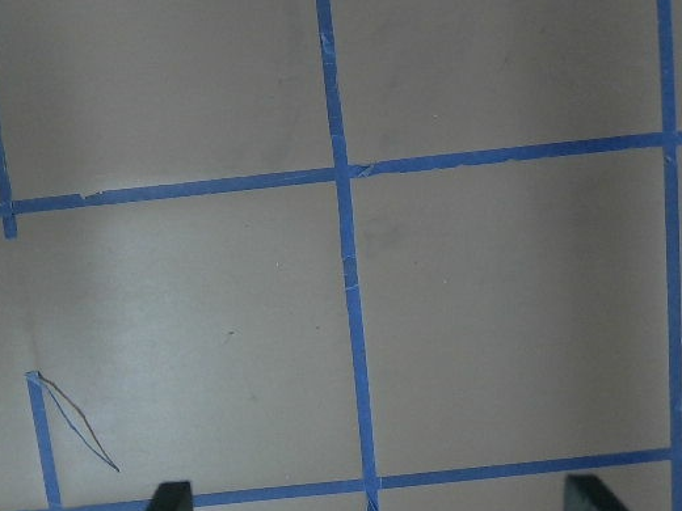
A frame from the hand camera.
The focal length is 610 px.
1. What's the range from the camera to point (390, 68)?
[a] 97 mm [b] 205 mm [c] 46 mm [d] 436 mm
d
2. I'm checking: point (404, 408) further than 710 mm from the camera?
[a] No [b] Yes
a
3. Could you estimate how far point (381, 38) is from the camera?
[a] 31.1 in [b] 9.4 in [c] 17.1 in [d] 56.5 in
c
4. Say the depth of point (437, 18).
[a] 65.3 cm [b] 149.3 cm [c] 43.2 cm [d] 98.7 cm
c
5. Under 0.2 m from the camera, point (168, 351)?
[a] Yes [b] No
b
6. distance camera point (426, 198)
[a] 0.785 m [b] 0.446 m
b
